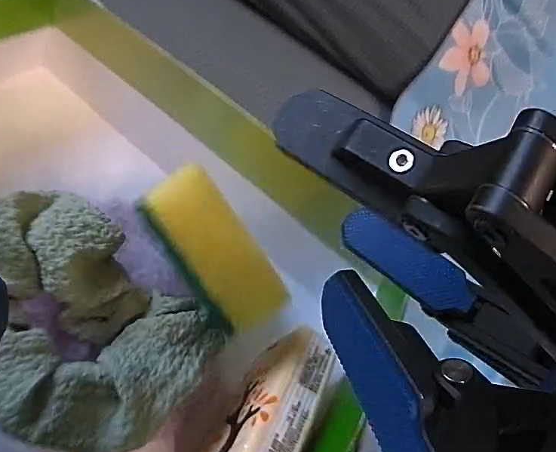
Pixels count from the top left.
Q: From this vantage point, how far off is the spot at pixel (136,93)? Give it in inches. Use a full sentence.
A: From the look of it, the spot at pixel (136,93) is 10 inches from the camera.
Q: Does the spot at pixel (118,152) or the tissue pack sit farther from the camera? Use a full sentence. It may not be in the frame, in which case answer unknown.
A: As for the spot at pixel (118,152) and the tissue pack, the farther away is the spot at pixel (118,152).
